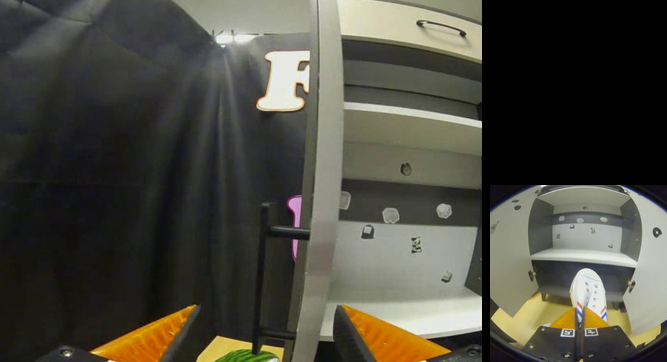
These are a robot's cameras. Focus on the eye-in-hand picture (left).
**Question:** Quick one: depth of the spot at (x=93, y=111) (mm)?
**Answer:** approx. 465 mm

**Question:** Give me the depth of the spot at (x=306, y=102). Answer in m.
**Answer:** approx. 0.855 m

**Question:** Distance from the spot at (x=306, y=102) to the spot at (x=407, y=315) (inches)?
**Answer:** approx. 31.4 in

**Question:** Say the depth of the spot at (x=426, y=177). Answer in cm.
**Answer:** approx. 55.6 cm

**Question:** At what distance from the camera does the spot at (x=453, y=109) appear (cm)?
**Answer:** approx. 51.9 cm

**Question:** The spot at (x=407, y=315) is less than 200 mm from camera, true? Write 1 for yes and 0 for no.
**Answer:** 0

